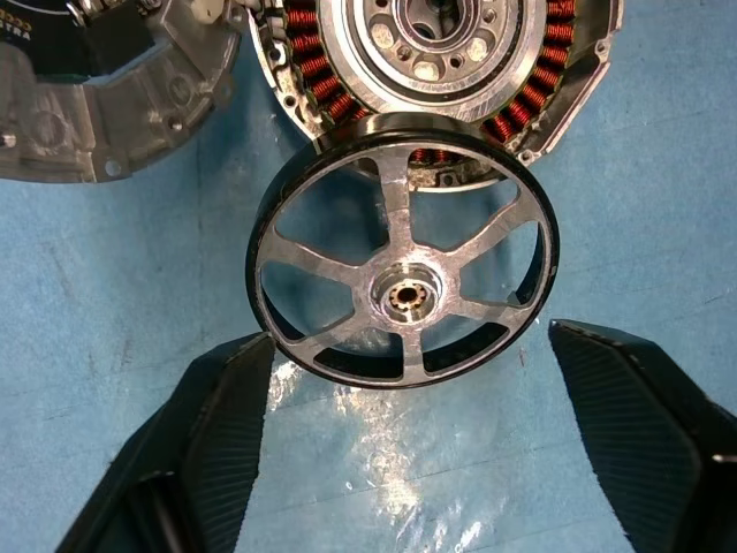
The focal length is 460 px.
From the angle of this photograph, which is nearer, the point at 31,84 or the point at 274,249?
the point at 31,84

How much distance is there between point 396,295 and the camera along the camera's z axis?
0.392 ft

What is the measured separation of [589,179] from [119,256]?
0.16m

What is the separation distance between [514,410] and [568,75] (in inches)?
4.61

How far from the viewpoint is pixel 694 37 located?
0.474ft

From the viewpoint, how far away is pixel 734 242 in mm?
163

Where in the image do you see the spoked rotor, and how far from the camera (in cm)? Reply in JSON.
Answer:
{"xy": [402, 294], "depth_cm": 12.1}

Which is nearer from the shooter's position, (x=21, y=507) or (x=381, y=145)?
(x=381, y=145)

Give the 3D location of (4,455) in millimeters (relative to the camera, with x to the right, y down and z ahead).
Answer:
(-130, 61, 160)

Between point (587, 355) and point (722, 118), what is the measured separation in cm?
12.2

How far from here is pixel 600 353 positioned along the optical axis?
8.5 cm

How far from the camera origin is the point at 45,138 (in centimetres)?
7.3

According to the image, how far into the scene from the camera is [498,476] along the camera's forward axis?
17.9 centimetres

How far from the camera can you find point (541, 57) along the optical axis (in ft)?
0.39

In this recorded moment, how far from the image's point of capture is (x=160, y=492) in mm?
61

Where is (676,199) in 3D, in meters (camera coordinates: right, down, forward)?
(0.108, -0.029, 0.157)

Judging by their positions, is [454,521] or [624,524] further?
[454,521]

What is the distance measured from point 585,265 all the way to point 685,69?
7.1 cm
